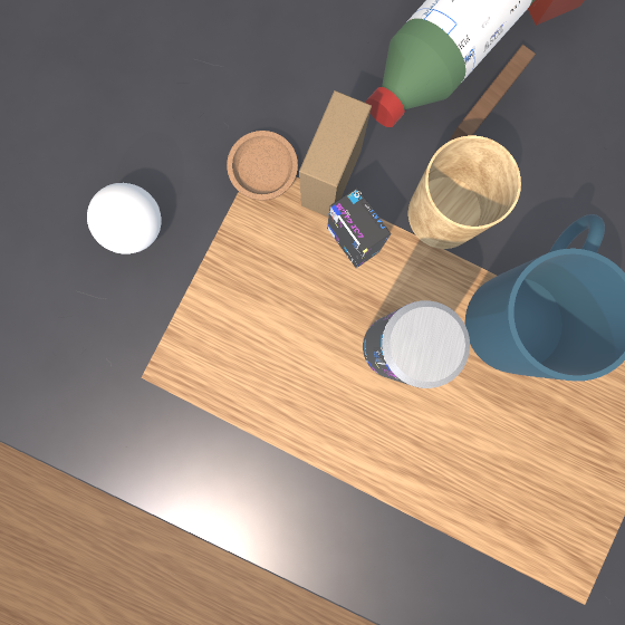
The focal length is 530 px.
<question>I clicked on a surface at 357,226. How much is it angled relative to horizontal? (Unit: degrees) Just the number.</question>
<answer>0</answer>
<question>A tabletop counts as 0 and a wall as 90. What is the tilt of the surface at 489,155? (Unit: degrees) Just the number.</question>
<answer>88</answer>
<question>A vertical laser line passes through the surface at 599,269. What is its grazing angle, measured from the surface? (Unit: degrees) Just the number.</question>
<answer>0</answer>
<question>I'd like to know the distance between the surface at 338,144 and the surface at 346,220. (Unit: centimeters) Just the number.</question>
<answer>5.3</answer>
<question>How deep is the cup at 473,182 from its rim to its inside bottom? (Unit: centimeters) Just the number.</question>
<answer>7.7</answer>
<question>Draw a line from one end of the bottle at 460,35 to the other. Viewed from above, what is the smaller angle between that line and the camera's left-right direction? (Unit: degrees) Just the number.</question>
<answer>49</answer>
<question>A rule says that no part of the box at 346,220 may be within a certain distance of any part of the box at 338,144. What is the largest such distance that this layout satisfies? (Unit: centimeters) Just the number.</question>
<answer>0.4</answer>
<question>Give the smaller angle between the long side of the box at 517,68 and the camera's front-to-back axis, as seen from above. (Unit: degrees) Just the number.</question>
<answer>38</answer>
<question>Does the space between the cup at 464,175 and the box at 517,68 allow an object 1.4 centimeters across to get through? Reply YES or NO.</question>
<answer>YES.</answer>
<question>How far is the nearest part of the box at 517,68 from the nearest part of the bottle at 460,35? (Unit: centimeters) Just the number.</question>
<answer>1.7</answer>
